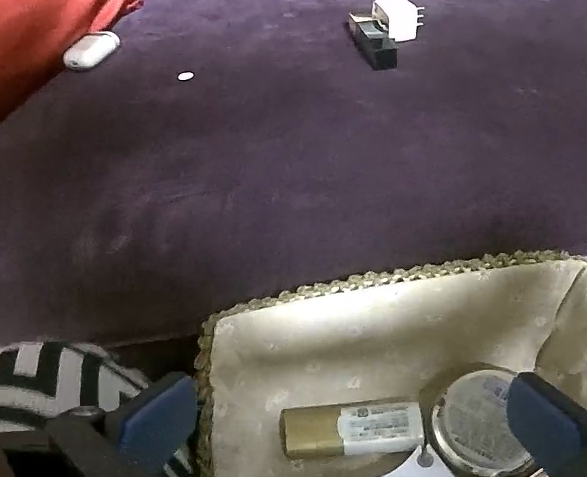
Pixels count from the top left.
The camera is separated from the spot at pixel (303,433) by 11.7 in.
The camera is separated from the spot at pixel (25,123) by 16.3 in.
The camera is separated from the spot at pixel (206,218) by 12.7 in.
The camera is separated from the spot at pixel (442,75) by 16.2 in.
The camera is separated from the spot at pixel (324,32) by 18.7 in.
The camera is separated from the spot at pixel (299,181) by 13.3 in.
